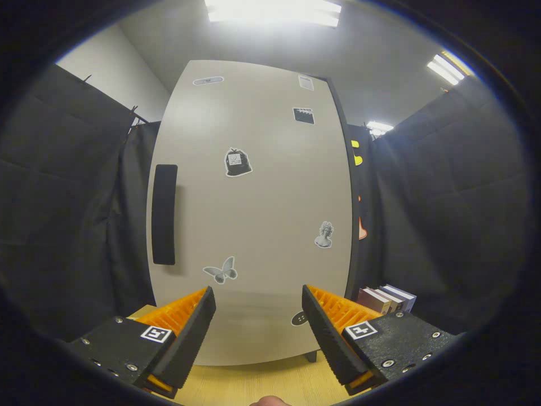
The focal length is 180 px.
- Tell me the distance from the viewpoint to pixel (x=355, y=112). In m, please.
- approximately 2.51 meters
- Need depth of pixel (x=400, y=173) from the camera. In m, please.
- approximately 1.01 meters
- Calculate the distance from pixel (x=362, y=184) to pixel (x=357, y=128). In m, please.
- approximately 0.56 meters
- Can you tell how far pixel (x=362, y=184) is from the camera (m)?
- approximately 1.14 meters
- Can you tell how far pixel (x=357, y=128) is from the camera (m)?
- approximately 1.27 meters
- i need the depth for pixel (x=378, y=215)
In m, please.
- approximately 1.09 meters
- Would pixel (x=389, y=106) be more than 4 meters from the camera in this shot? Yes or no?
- no
